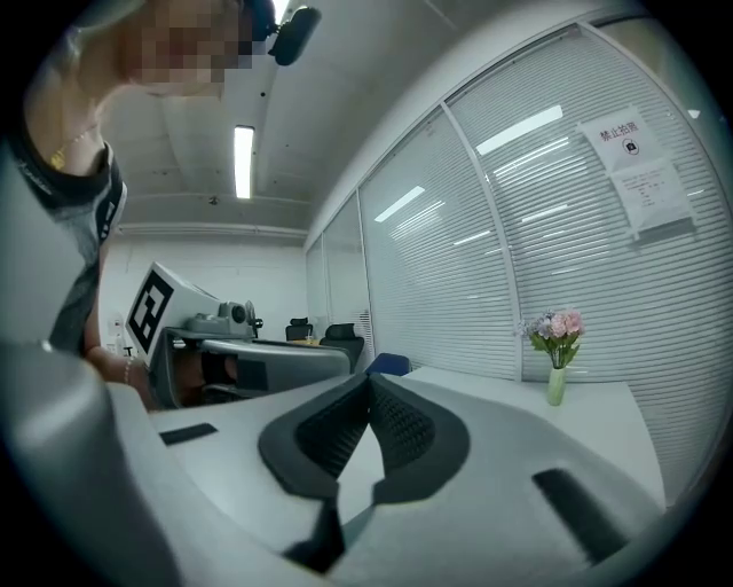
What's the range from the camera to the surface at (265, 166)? approx. 2.41 meters
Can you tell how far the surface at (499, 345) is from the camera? approx. 0.64 meters
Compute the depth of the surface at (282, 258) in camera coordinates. approx. 3.38 meters
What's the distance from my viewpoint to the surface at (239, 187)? approx. 1.81 meters
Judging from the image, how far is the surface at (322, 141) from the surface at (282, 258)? approx. 2.35 meters
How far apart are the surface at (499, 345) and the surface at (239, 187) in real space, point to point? approx. 3.08 meters
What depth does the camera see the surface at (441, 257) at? approx. 0.91 meters
